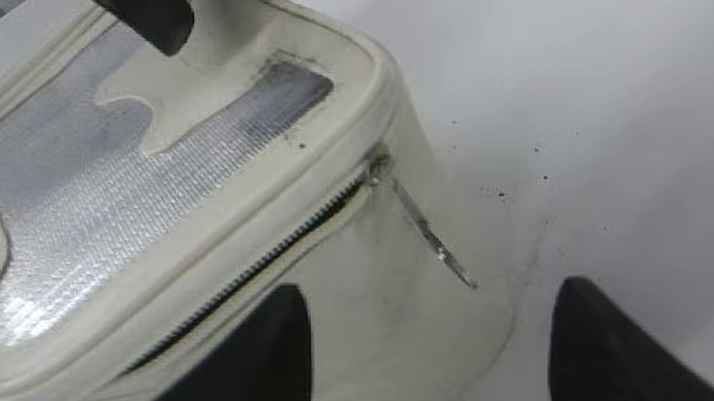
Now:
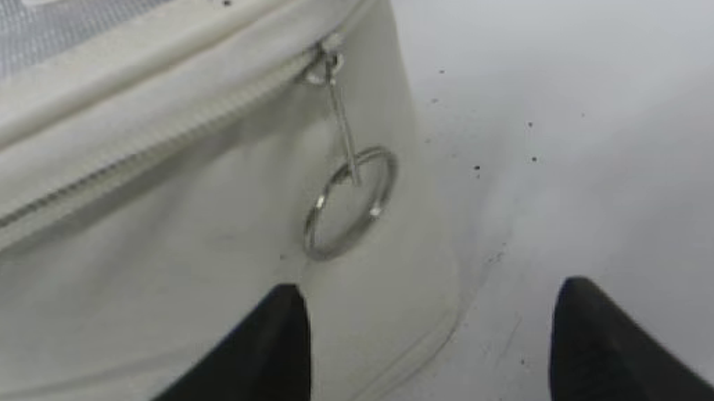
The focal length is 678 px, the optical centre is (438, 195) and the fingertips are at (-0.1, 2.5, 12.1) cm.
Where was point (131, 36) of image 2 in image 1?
[245, 181]
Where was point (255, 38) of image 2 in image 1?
[325, 162]
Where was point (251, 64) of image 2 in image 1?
[326, 179]
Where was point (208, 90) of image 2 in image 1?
[304, 204]
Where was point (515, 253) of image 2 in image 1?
[546, 255]
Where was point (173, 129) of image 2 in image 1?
[286, 234]
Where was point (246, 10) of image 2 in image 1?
[316, 149]
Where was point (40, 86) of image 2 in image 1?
[197, 228]
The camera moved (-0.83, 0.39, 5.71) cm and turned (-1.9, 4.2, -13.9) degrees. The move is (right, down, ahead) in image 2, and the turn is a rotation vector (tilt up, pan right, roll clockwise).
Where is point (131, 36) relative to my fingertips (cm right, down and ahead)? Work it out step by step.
Same point in image 1: (245, 181)
Lens distortion: small
With the camera's turn undone = (245, 181) rotated by (1.9, -4.2, 13.9) degrees = (202, 105)
Parallax in x = 202 - 131 = 71 px
Pixels from centre = 202 - 438 = -236 px
Depth = (focal length · move right - pixels from centre · move ahead) / parallax = (678 · (-0.83) - (-236) · 5.71) / 71 = (-562.74 - (-1347.56)) / 71 = 784.82 / 71 = 11.1 cm
Right of the camera = (x - centre x) · depth / focal length = (131 - 438) · 11.1 / 678 = -5.0 cm
Down from the camera = (y - centre y) · depth / focal length = (36 - 195) · 11.1 / 678 = -2.6 cm
Offset = (right, down, depth) - fingertips = (-5.0, -2.6, 11.1) - (-0.1, 2.5, 12.1) = (-4.9, -5.1, -1.0) cm
If I closed now, would that point be between the fingertips? no
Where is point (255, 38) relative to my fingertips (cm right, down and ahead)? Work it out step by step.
Same point in image 1: (325, 162)
Lens distortion: small
With the camera's turn undone = (325, 162) rotated by (1.9, -4.2, 13.9) degrees = (288, 106)
Parallax in y = 106 - 38 = 68 px
Pixels from centre = 106 - 195 = -89 px
Depth = (focal length · move down - pixels from centre · move ahead) / parallax = (678 · 0.39 - (-89) · 5.71) / 68 = (264.42 - (-508.19)) / 68 = 772.61 / 68 = 11.4 cm
Right of the camera = (x - centre x) · depth / focal length = (255 - 438) · 11.4 / 678 = -3.1 cm
Down from the camera = (y - centre y) · depth / focal length = (38 - 195) · 11.4 / 678 = -2.6 cm
Offset = (right, down, depth) - fingertips = (-3.1, -2.6, 11.4) - (-0.1, 2.5, 12.1) = (-3.0, -5.1, -0.7) cm
If I closed now, would that point be between the fingertips? no
